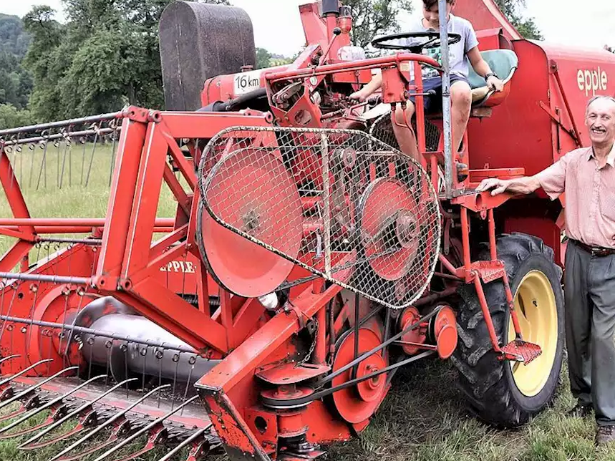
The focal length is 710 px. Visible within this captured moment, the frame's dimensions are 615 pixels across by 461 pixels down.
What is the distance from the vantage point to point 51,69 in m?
33.1

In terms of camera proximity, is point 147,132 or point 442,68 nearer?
point 147,132

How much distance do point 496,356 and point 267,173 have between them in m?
1.77

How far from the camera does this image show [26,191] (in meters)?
10.7

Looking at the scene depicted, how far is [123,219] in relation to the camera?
2.41m

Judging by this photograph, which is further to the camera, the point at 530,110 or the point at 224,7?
the point at 224,7

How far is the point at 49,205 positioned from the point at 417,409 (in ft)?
23.4

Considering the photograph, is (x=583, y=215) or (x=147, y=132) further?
(x=583, y=215)

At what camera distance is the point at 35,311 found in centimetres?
394

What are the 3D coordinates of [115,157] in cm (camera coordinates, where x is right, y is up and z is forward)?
(-68, 26, 248)

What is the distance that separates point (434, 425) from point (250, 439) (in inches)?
66.6

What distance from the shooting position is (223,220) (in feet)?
7.95

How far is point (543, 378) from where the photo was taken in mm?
4289

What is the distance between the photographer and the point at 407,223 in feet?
10.4

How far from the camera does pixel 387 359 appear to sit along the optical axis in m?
3.48

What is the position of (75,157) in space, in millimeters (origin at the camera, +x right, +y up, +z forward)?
(-3783, 1185, 11429)

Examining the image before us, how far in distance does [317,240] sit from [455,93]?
1.37 m

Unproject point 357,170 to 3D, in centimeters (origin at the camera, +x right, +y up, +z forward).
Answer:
(20, 24, 291)

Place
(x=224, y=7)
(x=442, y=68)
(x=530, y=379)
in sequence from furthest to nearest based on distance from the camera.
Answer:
(x=224, y=7) > (x=530, y=379) > (x=442, y=68)

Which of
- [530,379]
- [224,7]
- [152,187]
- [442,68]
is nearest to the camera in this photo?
[152,187]

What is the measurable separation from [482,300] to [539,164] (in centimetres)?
133

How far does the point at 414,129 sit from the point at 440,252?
26.0 inches

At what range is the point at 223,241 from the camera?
8.32 feet
